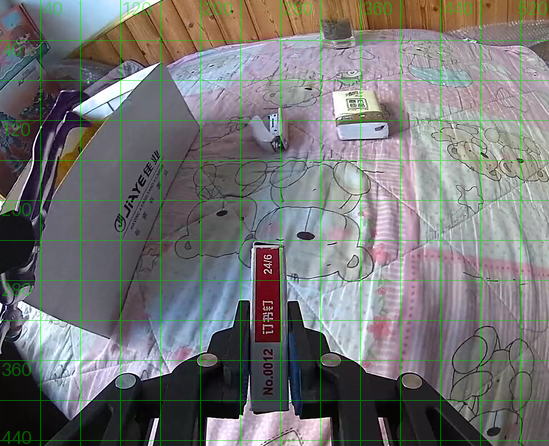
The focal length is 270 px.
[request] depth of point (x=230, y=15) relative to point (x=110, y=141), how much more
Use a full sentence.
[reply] The depth of point (x=230, y=15) exceeds that of point (x=110, y=141) by 30.8 cm.
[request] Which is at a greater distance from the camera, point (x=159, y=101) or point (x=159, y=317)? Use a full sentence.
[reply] Between point (x=159, y=101) and point (x=159, y=317), the more distant from the lens is point (x=159, y=101).
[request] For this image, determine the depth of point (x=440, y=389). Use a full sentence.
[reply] The z-distance from the camera to point (x=440, y=389) is 12.4 cm.
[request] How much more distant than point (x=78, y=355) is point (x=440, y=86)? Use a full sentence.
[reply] The depth of point (x=440, y=86) exceeds that of point (x=78, y=355) by 9.2 cm.
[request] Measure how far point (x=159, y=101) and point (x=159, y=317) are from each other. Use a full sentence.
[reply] The distance from point (x=159, y=101) to point (x=159, y=317) is 23.3 cm.
